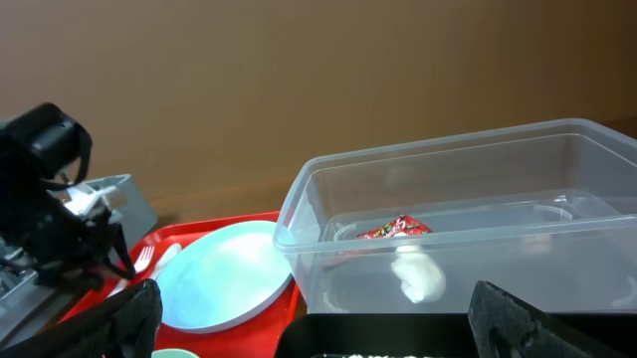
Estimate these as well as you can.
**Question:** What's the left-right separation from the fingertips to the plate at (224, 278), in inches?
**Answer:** 4.5 in left

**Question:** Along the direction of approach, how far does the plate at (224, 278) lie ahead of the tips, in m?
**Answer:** 0.236 m

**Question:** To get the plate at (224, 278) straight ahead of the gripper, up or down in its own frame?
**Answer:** down

